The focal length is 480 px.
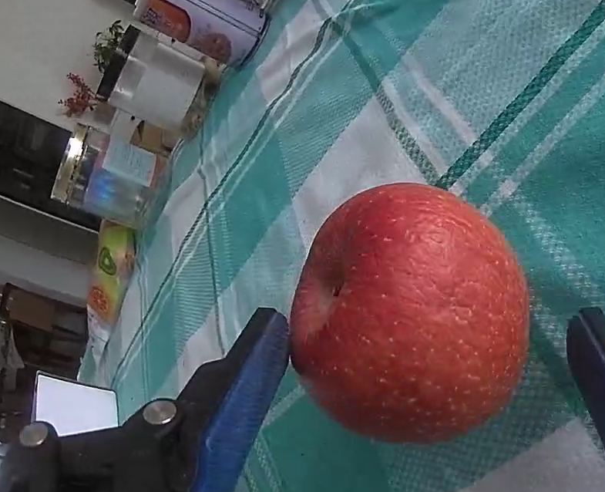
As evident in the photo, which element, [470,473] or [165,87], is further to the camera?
[165,87]

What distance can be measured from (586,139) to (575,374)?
0.072 m

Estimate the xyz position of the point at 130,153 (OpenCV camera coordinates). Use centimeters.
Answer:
(-19.6, -9.6, 50.1)

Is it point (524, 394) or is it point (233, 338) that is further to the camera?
point (233, 338)

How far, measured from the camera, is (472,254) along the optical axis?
103mm

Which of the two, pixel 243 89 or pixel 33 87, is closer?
pixel 243 89

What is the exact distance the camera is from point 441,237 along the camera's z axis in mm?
104

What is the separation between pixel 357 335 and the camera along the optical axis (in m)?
0.103

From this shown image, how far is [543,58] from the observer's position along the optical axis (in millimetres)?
142

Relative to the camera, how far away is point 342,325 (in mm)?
106

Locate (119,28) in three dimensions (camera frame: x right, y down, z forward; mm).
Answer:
(-1231, -1286, 2621)

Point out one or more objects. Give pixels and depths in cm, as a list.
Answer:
- red apple (411, 324): 9.8 cm

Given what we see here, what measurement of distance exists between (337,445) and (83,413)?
1.372 feet

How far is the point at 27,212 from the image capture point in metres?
4.321

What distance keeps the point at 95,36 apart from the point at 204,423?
3158 mm

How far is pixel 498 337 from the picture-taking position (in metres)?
0.098

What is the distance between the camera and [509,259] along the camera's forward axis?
4.26 inches

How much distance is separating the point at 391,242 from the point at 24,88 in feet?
11.386
